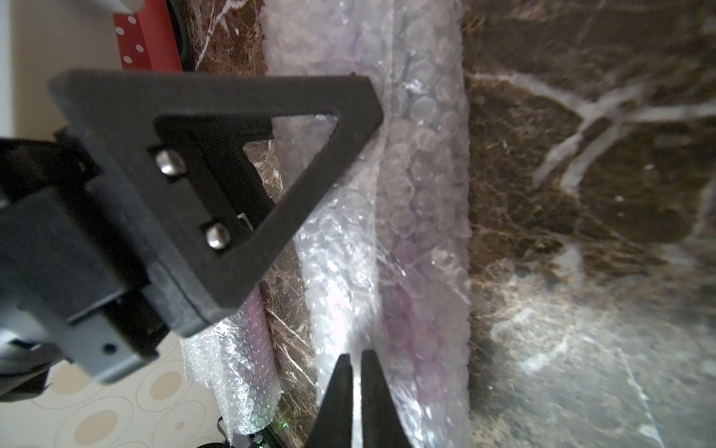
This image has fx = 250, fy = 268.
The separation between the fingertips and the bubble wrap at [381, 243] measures 2 inches.
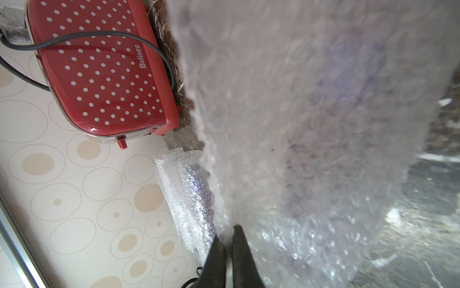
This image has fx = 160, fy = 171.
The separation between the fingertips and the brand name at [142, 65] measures 14 inches.
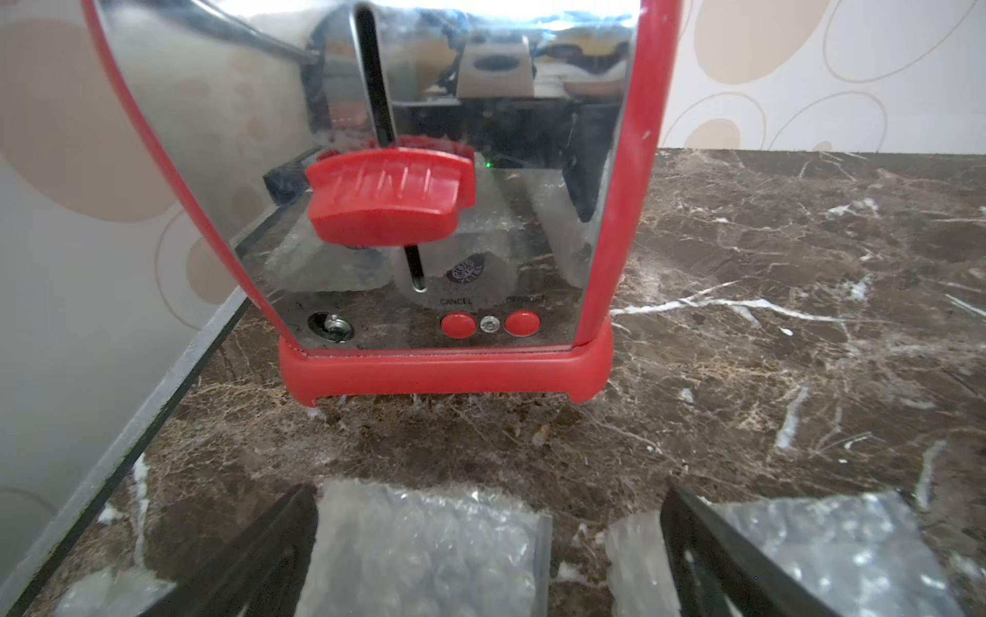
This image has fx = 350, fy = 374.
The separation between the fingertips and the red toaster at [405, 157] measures 4 inches.
